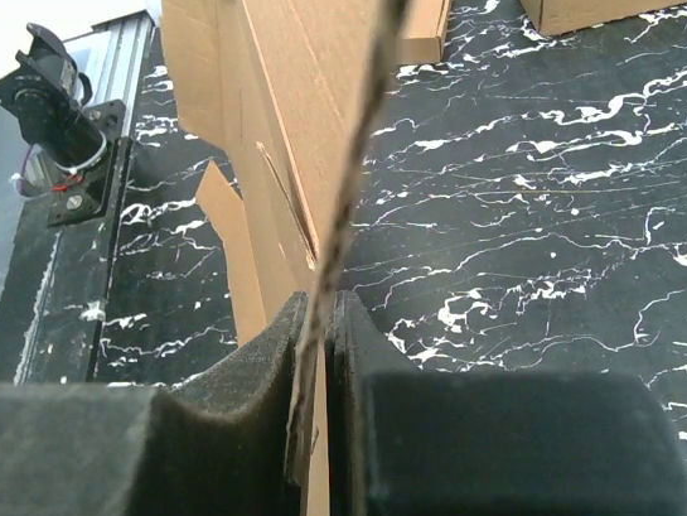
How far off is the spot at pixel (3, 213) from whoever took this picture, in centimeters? 59.7 cm
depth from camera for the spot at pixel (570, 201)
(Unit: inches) 17.0 in
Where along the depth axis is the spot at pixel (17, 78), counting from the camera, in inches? 19.0 in
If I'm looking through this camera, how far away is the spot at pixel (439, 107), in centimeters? 52.6 cm
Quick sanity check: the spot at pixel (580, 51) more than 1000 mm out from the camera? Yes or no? no
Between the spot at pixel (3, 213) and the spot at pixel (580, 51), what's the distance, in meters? 0.693 m
